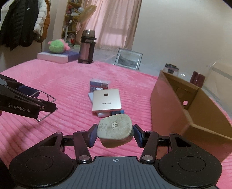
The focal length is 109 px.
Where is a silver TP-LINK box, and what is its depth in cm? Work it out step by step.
Position in the image: (106, 101)
Opposite edges: (92, 101), (120, 99)
Span in pixels = sqrt((120 - 92)^2 + (101 - 99)^2) = 28 px
Physical span: about 8.5 cm
Distance from the camera = focal length * physical span / span in pixels = 109 * 8.5 / 28 = 33.1 cm
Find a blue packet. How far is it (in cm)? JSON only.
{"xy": [98, 85], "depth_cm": 41.8}
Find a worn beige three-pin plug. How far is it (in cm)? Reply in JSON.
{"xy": [115, 128], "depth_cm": 12.6}
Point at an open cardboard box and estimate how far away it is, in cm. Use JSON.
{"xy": [188, 104], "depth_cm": 43.5}
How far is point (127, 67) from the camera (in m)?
0.907
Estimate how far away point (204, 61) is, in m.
1.125
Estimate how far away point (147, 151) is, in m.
0.065
